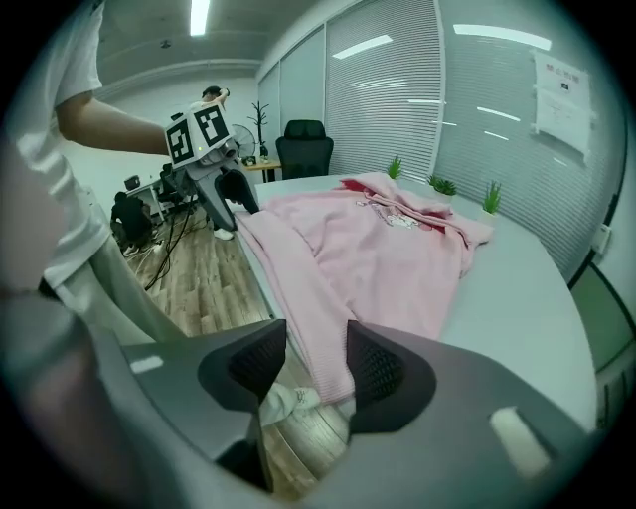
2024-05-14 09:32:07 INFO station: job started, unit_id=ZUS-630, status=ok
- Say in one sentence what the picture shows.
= A fisheye view shows two grippers at a pink hooded garment lying on a table in an office.
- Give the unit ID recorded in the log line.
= ZUS-630
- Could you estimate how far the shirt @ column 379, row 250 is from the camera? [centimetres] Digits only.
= 18.7
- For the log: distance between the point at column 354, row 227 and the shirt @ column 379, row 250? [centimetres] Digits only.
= 6.0
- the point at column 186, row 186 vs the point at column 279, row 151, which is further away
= point at column 279, row 151
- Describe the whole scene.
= A pink hooded garment is spread out on a pale table in an office, with dark gripper jaws in the foreground and a second gripper bearing black-and-white markers near the garment. Someone in a white top stands at the left, and other people are further back in the room. Small green plants sit along the table's far side, in front of glass partitions with blinds.
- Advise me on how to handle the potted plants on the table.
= Hold them by their pots and keep them upright.
